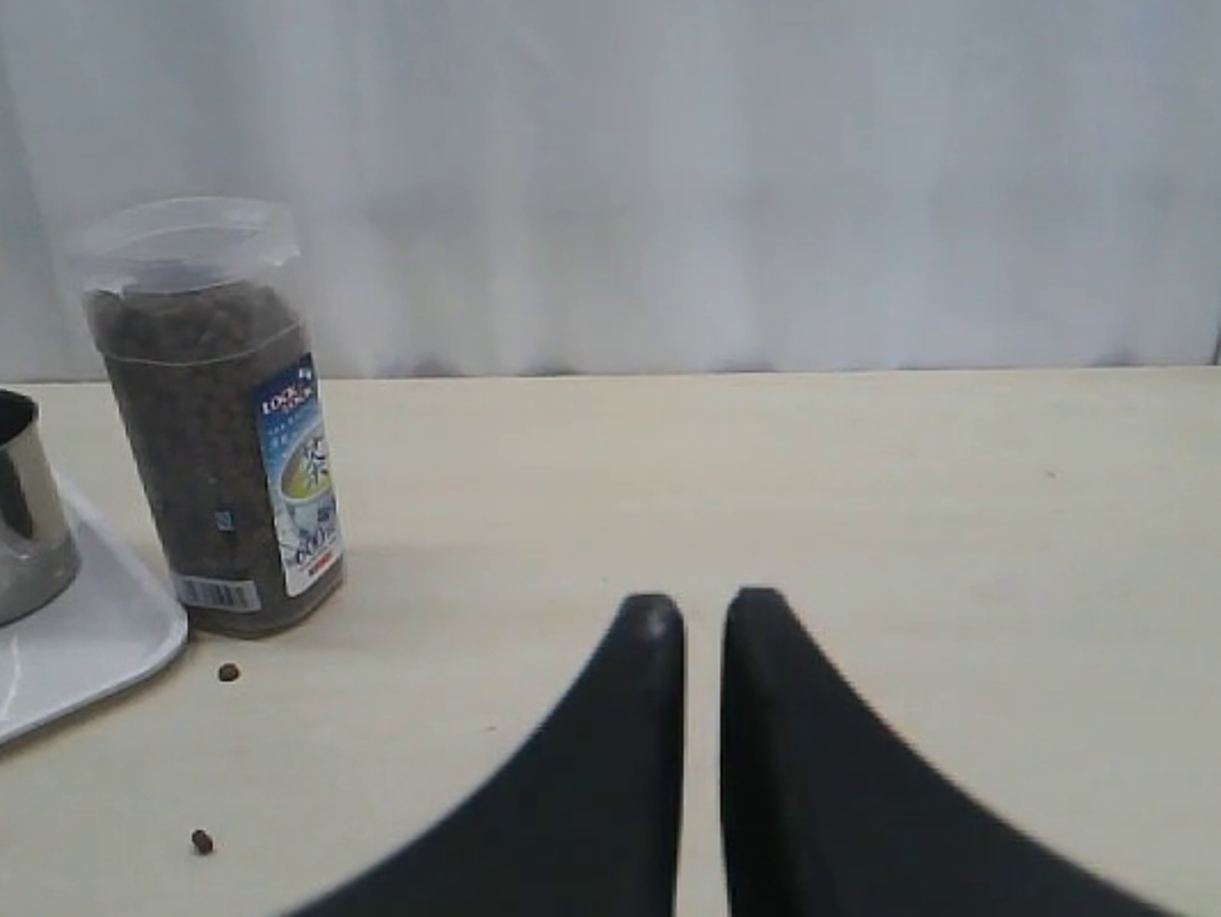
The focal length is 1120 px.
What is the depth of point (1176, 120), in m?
0.639
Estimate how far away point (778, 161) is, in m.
0.654
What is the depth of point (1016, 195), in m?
0.661
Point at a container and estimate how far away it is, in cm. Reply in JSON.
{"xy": [200, 337], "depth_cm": 41.4}
